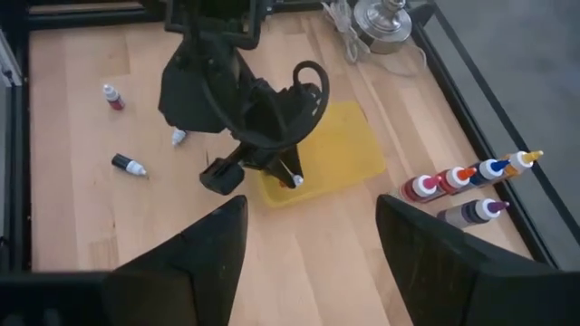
### After a 60 centimeters push forward along its pointing axis, is the end effector still shy of the yellow translucent tray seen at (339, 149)?
No.

### How far to the left or right of where the gripper is pointing is the yellow translucent tray, in cm?
Right by 7.5 centimeters.

